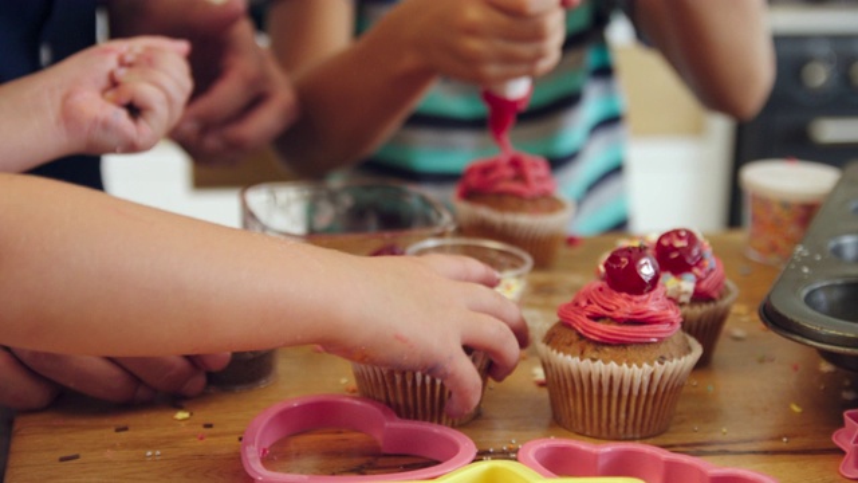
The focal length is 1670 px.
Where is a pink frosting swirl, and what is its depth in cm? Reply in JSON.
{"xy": [624, 313], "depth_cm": 75.3}
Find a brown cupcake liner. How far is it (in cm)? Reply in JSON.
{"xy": [614, 393], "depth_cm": 74.8}
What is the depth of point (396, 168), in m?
1.22
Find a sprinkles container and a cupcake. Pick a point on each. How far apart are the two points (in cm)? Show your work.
Sprinkles container: pixel (782, 204), depth: about 98.5 cm
Cupcake: pixel (618, 353), depth: about 75.6 cm
Offset in the image plane: about 14.2 cm
Depth offset = 98.5 - 75.6 = 22.9 cm
Distance = sqrt(offset in the image plane^2 + depth offset^2) = sqrt(14.2^2 + 22.9^2) = 26.9 cm
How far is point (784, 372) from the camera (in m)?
0.81
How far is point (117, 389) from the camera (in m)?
0.75
